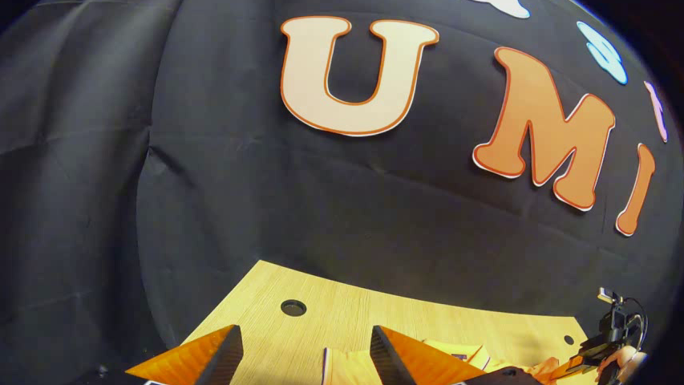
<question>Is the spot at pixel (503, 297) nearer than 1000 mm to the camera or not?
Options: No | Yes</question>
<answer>Yes</answer>
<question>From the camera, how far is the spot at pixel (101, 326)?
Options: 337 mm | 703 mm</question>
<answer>337 mm</answer>
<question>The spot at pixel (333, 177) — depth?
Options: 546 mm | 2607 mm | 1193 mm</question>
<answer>546 mm</answer>
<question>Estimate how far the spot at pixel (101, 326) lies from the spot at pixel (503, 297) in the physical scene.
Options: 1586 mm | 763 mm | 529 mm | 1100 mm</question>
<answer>1100 mm</answer>
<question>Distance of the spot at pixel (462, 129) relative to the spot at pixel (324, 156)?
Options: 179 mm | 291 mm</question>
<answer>291 mm</answer>
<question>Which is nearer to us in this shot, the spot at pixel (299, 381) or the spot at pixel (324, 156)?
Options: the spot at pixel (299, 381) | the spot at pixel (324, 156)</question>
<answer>the spot at pixel (299, 381)</answer>
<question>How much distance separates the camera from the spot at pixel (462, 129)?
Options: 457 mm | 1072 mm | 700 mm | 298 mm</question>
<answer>457 mm</answer>
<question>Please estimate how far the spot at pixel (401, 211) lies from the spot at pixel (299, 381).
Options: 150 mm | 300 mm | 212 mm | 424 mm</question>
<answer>424 mm</answer>
